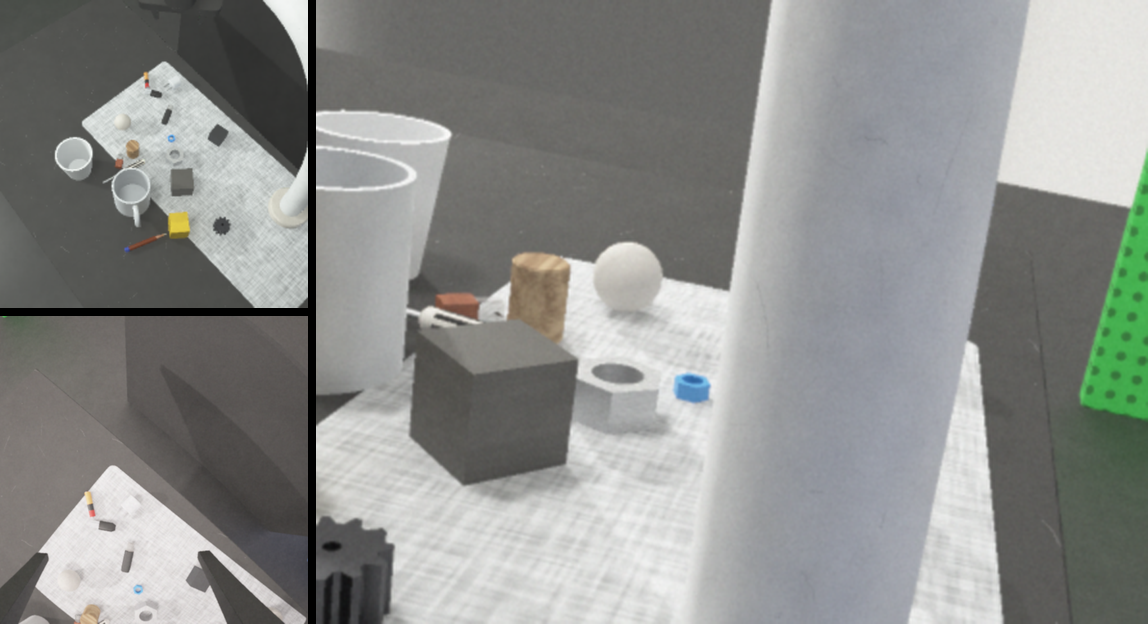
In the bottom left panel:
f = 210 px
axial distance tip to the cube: 17 cm
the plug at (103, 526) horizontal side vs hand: left
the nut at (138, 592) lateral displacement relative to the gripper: right by 2 cm
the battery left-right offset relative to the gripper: left by 6 cm
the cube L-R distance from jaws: right by 12 cm
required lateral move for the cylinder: left
